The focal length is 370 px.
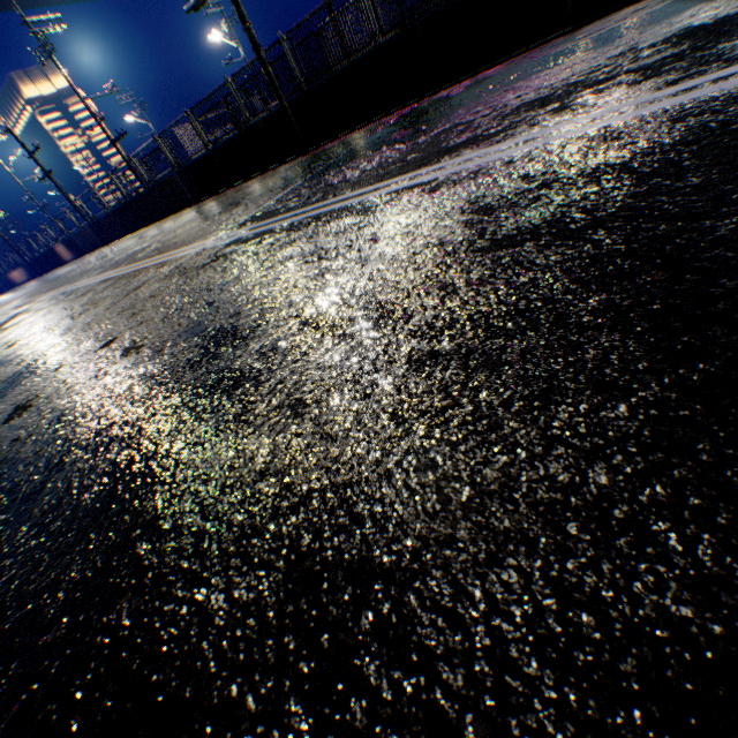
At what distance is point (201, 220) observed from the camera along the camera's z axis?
27.1 feet

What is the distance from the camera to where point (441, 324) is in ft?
3.90

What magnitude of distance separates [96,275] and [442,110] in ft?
26.9

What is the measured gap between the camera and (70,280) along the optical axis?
10.8m

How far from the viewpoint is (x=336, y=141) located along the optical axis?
34.1ft

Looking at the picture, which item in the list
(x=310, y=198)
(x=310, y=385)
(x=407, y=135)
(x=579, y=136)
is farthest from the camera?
(x=407, y=135)

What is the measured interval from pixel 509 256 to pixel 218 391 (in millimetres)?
1223

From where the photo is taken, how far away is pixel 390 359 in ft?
3.79

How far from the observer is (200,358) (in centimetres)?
183

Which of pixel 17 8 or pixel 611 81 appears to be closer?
pixel 611 81

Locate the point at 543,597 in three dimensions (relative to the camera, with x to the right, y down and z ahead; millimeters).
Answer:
(254, 333, 537)

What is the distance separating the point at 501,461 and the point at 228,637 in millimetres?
609

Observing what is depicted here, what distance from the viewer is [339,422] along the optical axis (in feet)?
3.35

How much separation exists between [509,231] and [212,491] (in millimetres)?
1437

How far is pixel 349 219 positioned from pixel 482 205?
1184 mm

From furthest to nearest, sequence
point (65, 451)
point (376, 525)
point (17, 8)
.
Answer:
point (17, 8)
point (65, 451)
point (376, 525)

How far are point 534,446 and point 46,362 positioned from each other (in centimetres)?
405

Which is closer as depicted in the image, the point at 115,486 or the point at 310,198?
the point at 115,486

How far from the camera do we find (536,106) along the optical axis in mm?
3133

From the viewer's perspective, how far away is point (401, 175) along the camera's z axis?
321 centimetres

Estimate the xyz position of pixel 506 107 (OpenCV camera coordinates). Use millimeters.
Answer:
(1367, -2591, 3660)

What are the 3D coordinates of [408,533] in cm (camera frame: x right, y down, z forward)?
(7, 31, 69)

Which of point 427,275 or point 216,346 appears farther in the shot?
point 216,346
